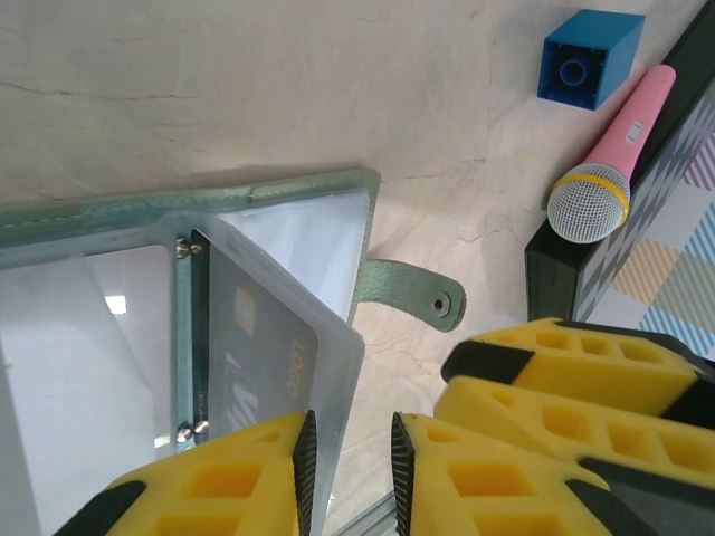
Suppose a depth-based mist overlay is applied to the picture. Which of the grey credit card at pixel (264, 346) or the blue building block at pixel (587, 60) would be hidden more by the mist?
The blue building block
To tow the pink toy microphone over to the grey credit card at pixel (264, 346), which way should the robot drag it, right or left?
Left
Would the lens need a longer focus distance for the pink toy microphone than for the grey credit card at pixel (264, 346)?
Yes
Which piece, left or right, would the grey credit card at pixel (264, 346) land in if the picture were sliced top to bottom at a point between the blue building block at pixel (587, 60) and the grey credit card at pixel (264, 346)?
Left
Suppose you trimmed away the right half of the picture. Would most of the pink toy microphone remain?
No
